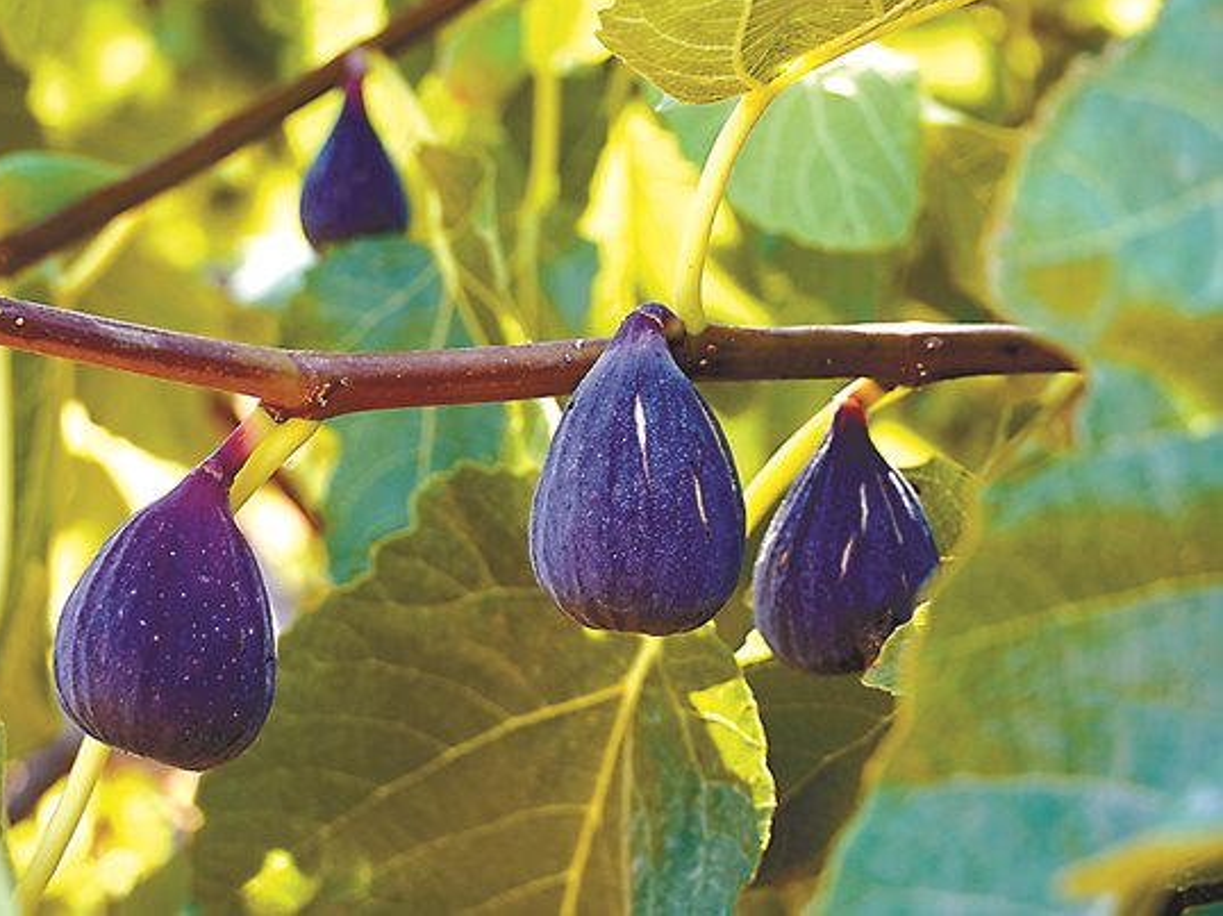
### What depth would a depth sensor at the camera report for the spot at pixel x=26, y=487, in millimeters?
approximately 921 millimetres

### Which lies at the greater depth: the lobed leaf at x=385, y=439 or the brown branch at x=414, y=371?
the lobed leaf

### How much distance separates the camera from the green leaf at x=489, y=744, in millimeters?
approximately 721 millimetres

